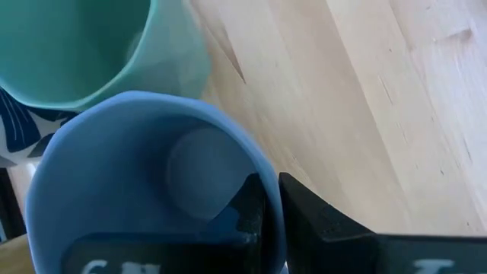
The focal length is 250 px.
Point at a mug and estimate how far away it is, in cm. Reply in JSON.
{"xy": [122, 192], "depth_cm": 13.3}
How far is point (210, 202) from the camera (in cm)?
15.6
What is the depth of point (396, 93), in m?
0.210
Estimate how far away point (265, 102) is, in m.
0.229
